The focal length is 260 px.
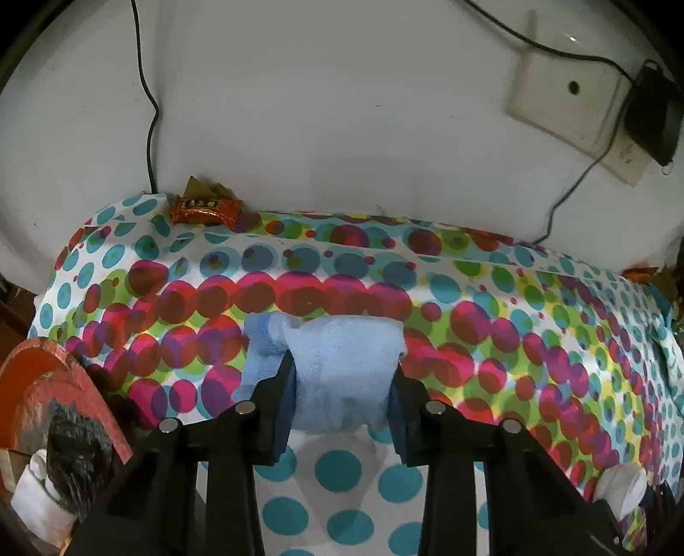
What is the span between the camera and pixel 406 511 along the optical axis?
101 mm

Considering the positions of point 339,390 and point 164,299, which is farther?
point 164,299

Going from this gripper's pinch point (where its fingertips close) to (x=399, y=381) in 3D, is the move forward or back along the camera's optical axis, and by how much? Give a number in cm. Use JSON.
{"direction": "back", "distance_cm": 3.3}

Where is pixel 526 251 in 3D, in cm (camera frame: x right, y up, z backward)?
(17.6, 3.6, -20.3)

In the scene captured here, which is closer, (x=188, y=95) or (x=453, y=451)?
(x=453, y=451)

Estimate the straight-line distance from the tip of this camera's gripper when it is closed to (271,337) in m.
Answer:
0.036

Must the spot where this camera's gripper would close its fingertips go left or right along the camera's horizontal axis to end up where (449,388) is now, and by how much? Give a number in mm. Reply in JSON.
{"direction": "right", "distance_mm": 65}

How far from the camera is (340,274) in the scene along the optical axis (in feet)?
0.596

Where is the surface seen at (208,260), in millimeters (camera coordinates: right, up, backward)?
(-101, 22, -184)

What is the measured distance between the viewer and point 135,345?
14.0 centimetres

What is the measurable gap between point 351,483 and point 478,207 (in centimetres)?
21.9

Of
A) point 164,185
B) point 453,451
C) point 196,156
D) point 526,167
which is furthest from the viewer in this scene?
point 164,185

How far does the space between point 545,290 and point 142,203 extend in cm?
38.2

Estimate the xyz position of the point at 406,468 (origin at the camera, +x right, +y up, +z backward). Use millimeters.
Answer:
(36, -96, -116)

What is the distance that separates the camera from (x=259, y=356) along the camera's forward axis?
12.4cm

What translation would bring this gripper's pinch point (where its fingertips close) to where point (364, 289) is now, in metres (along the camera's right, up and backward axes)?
(0.016, 0.035, -0.046)

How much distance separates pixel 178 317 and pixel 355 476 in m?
0.150

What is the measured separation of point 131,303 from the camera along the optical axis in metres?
0.153

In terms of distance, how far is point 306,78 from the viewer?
125 millimetres

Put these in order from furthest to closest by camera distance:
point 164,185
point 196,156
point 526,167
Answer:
1. point 164,185
2. point 196,156
3. point 526,167

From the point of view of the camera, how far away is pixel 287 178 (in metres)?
0.194

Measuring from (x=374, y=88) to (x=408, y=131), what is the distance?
1.50 inches

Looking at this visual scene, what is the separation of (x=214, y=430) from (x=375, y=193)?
0.191m

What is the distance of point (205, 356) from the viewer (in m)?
0.145

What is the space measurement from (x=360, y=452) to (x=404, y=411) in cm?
6.3

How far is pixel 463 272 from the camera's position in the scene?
188mm

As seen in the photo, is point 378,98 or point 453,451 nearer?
point 453,451
